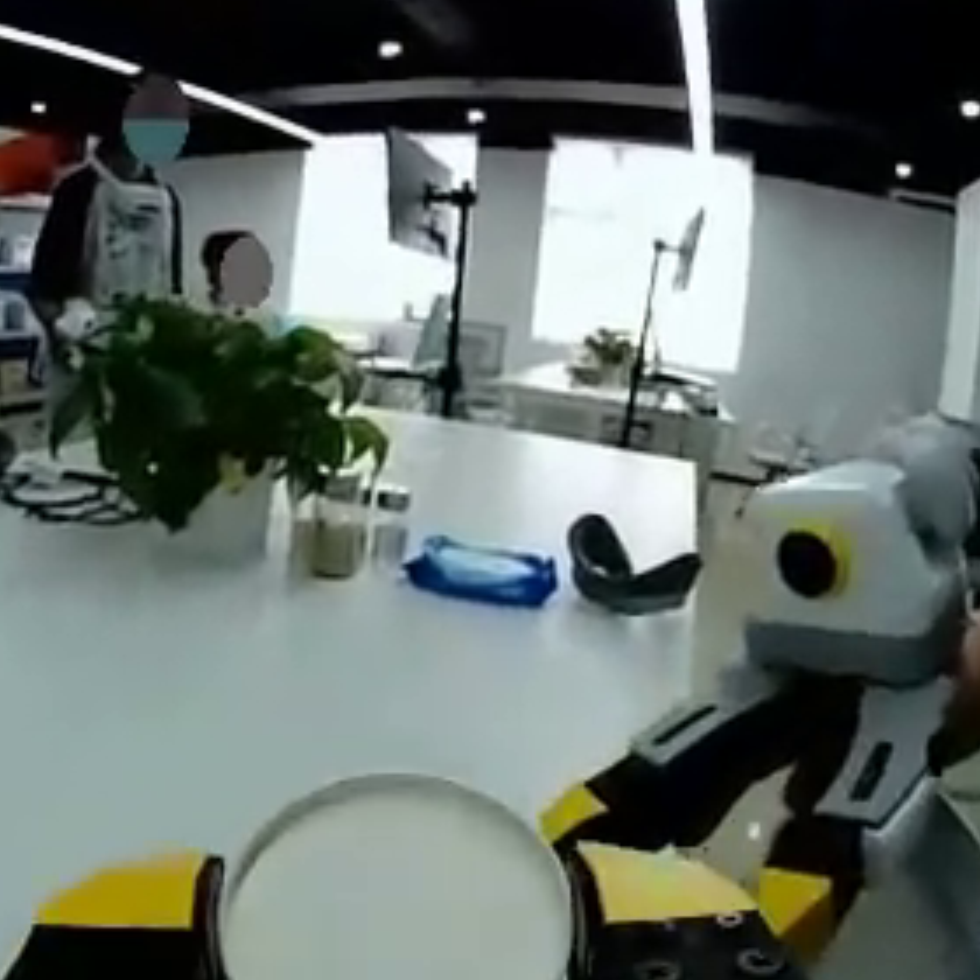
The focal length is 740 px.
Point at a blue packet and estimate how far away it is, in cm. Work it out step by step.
Location: (449, 565)
Edge pixels: (412, 560), (553, 586)
Size in the image = sqrt((553 - 412)^2 + (586 - 560)^2) = 143 px
Real size ≈ 16.5 cm
Depth = focal length * real size / size in the image = 740 * 16.5 / 143 = 85.4 cm
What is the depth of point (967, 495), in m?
0.181
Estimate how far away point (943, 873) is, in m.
0.217
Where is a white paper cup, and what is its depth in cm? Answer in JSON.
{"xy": [393, 915], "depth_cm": 9.4}
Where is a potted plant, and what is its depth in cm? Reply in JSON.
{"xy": [208, 407], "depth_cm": 75.3}
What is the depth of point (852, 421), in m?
4.531
